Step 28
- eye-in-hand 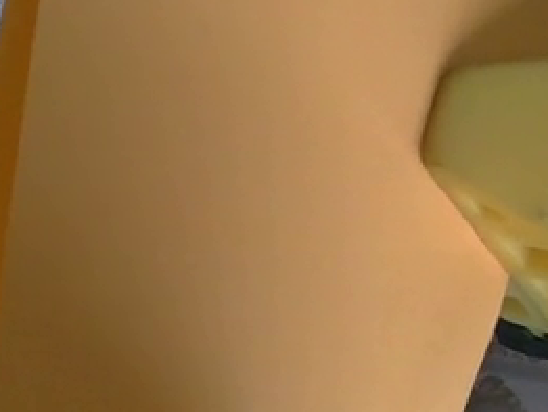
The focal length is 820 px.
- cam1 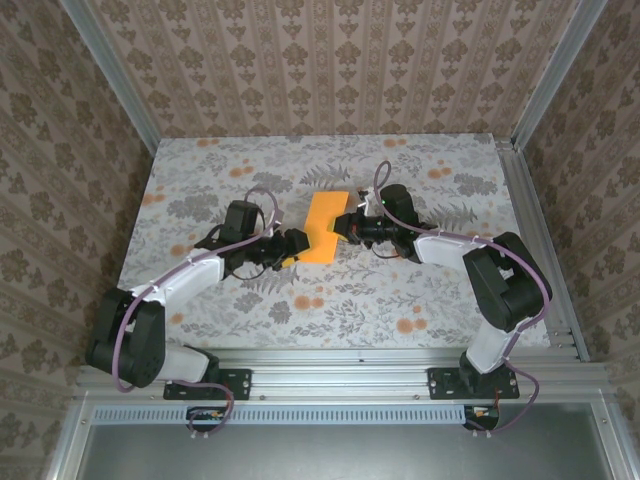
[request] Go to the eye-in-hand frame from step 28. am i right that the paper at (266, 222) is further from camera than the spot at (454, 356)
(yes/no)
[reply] No
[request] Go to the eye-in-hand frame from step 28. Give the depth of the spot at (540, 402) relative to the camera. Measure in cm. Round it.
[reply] 74
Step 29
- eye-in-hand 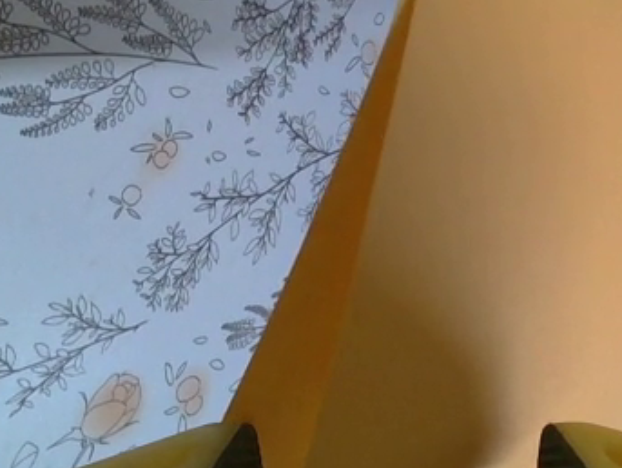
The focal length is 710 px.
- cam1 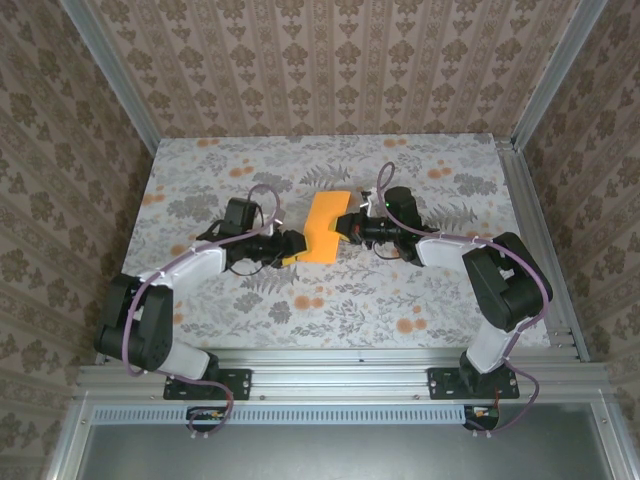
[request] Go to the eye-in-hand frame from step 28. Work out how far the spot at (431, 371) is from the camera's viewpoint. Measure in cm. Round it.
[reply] 14
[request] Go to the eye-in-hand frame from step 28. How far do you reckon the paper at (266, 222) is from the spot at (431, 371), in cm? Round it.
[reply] 5
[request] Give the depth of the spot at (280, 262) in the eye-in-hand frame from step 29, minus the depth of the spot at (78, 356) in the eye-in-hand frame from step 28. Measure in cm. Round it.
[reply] 15
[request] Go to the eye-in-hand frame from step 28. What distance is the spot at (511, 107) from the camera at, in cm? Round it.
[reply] 12
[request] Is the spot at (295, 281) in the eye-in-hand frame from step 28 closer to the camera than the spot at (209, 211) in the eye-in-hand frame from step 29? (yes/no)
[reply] Yes
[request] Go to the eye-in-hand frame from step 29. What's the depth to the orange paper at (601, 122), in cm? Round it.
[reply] 9
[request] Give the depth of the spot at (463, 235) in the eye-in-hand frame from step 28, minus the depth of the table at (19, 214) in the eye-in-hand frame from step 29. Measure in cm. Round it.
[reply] -3
